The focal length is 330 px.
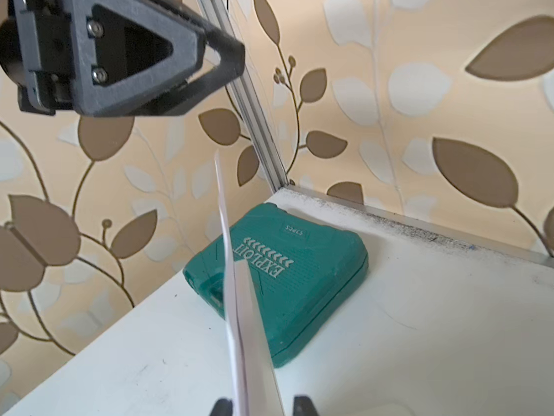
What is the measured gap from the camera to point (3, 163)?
49.5 centimetres

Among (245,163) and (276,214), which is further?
(245,163)

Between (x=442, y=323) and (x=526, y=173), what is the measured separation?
180mm

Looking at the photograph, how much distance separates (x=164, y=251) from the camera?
681mm

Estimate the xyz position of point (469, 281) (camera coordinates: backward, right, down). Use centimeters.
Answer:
(-40.4, 22.7, 8.2)

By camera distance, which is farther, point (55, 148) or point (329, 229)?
point (55, 148)

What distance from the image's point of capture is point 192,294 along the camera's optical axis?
56.5 cm

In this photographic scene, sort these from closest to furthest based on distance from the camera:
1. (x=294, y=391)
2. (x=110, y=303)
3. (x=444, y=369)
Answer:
(x=444, y=369)
(x=294, y=391)
(x=110, y=303)

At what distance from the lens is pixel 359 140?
543mm

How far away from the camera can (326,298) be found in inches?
16.23

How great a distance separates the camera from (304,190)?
2.351ft

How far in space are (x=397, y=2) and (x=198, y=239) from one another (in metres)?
0.530

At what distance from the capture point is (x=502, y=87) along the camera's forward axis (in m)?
0.360

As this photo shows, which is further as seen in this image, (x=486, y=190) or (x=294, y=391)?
(x=486, y=190)

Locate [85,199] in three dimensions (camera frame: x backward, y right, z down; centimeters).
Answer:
(-57.2, -33.9, -1.4)

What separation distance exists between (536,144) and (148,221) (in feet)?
1.973

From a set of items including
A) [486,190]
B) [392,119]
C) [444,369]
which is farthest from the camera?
[392,119]

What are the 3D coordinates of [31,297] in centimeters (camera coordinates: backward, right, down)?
(-55.1, -42.8, 14.6)

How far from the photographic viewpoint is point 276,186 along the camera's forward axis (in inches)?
30.52

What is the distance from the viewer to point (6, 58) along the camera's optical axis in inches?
8.90

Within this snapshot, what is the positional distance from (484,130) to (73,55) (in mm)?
406

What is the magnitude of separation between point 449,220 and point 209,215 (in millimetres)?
460
